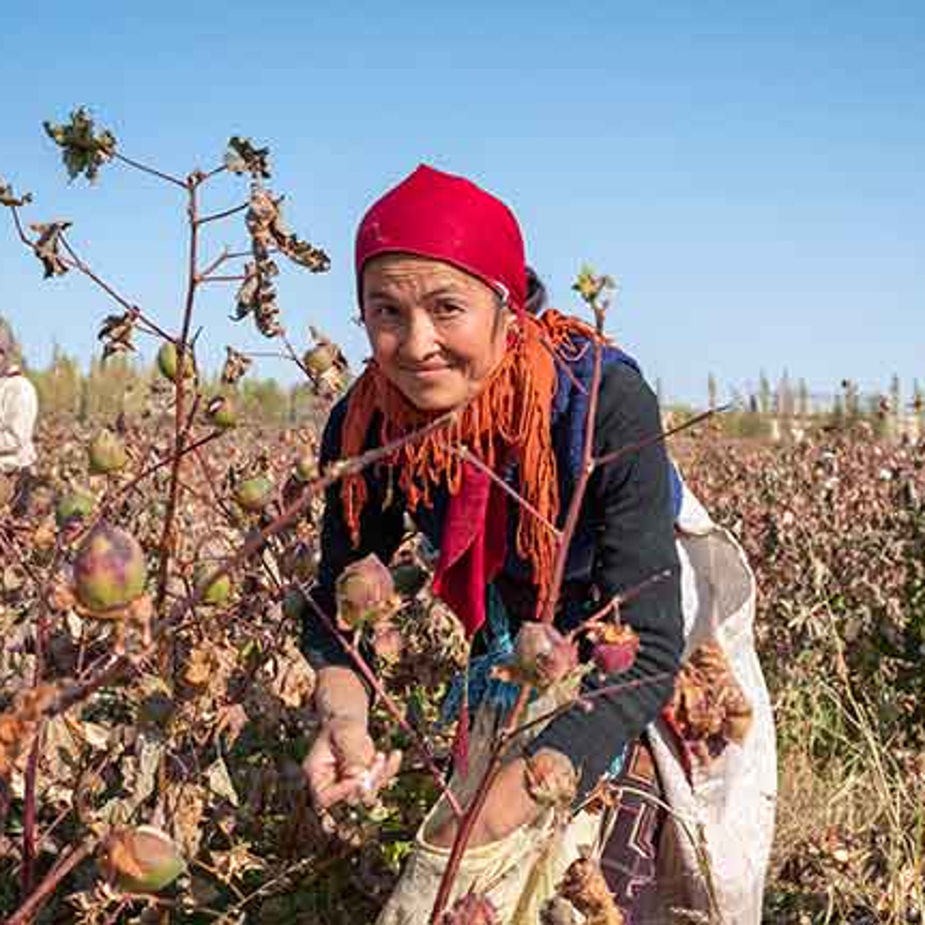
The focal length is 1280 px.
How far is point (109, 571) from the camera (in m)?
0.716
